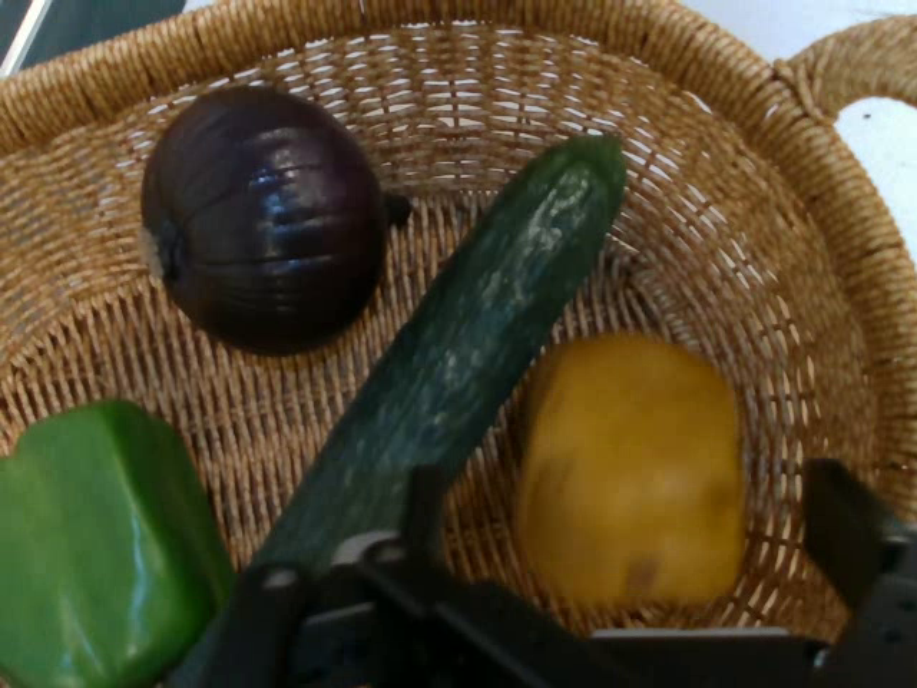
For the dark purple onion, the width is 8 cm.
The photo places the long dark green cucumber at a depth of 25 cm.
The distance from the camera to the green pepper is 24 cm.
